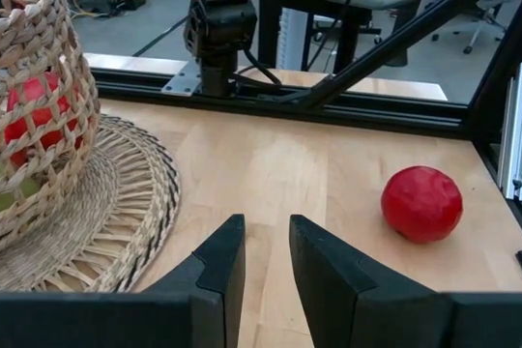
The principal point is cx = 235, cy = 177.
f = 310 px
Q: Suppose the camera sits at the origin with axes x right, y down, z forward. Where, in millimetres, is the red apple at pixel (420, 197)?
A: (157, 17, 262)
